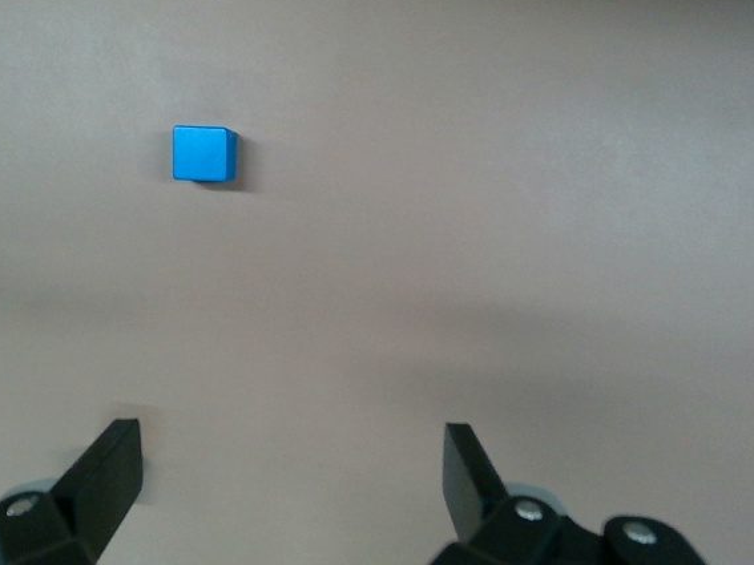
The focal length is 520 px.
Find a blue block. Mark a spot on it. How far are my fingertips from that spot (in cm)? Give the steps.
Where the fingertips would meet: pixel (297, 435), depth ≈ 16.4 cm
Blue block: pixel (202, 153), depth ≈ 47.2 cm
Forward = object depth - fingertip depth = 47.2 - 16.4 = 30.8 cm
Right of the fingertips ≈ -10.8 cm
Down from the fingertips ≈ -14.7 cm
Straight-line distance = √(forward² + right² + down²) = √(30.8² + (-10.8)² + (-14.7)²) = 35.8 cm
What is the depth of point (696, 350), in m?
0.55
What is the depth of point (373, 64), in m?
0.51
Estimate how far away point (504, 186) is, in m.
0.52
